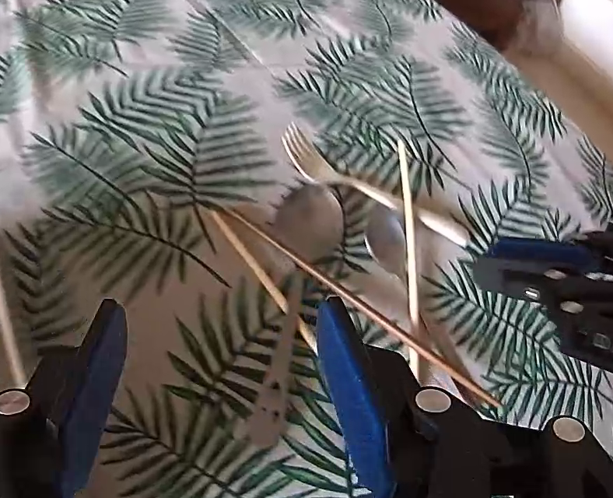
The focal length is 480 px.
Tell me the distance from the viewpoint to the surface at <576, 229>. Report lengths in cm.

The range from the camera to the surface at <576, 229> is 37 cm.

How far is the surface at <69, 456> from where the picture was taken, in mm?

The depth of the surface at <69, 456> is 73 mm.

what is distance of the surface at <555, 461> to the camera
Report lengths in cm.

The range from the camera to the surface at <555, 461> is 7 cm.

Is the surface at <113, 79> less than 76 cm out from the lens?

Yes

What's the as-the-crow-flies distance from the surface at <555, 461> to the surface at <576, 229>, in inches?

The direct distance between the surface at <555, 461> and the surface at <576, 229> works out to 14 in.

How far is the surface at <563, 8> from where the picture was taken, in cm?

The depth of the surface at <563, 8> is 153 cm.

